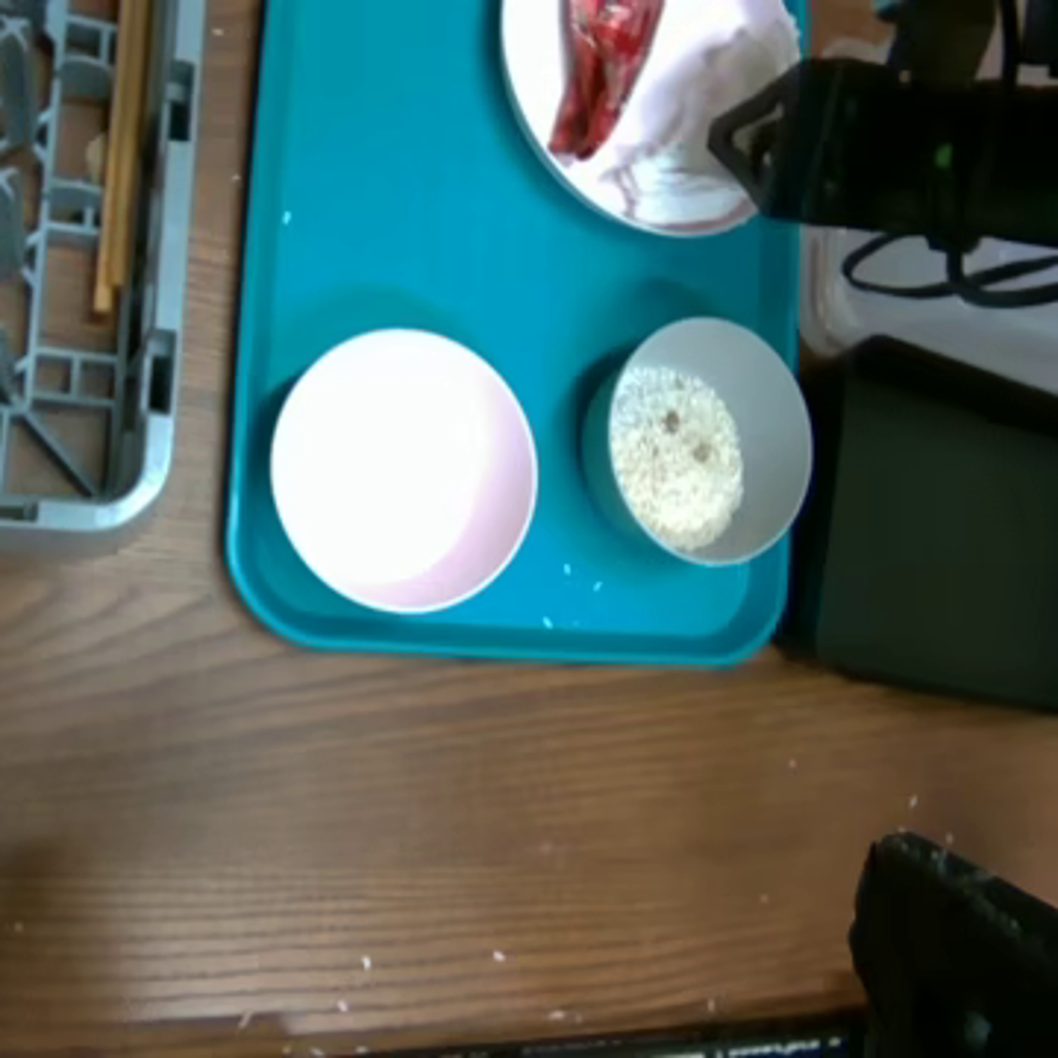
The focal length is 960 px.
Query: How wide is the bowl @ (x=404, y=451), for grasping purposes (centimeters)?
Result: 11.8 cm.
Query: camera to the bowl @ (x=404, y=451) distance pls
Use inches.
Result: 17.1 in.
